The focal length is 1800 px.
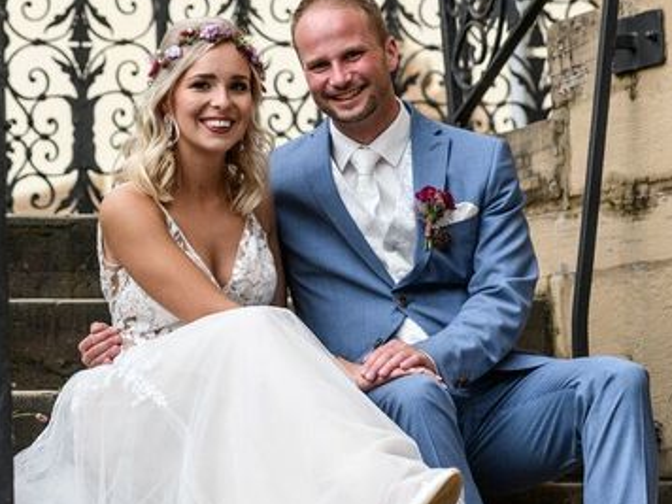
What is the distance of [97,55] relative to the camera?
7.49 meters

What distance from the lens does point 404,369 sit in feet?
13.6

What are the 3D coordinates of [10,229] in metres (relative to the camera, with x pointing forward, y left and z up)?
(5.80, 1.06, 0.07)

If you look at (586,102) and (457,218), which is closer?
(457,218)

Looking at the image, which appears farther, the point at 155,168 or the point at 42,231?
the point at 42,231

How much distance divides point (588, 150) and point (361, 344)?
53.2 inches

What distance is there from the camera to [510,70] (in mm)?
7863

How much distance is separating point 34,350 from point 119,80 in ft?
8.62

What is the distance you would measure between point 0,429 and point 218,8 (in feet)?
14.8

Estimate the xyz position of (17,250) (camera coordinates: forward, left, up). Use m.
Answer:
(5.82, 1.03, 0.01)

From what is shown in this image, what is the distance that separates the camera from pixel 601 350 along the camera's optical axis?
18.1ft

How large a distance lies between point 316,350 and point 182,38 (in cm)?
104

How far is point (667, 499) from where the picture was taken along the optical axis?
194 inches

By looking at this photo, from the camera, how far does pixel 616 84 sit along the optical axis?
18.1 ft

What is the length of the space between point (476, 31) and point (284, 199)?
361 centimetres

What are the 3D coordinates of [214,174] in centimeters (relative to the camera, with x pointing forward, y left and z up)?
(456, 31, 20)

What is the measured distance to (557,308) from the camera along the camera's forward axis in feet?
19.1

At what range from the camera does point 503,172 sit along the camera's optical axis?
459cm

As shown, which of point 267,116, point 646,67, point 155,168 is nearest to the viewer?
point 155,168

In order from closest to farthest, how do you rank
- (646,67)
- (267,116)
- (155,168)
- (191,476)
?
(191,476)
(155,168)
(646,67)
(267,116)

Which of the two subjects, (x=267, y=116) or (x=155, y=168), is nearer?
(x=155, y=168)

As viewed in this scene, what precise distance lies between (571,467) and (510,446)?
150 millimetres

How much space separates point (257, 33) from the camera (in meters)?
7.85
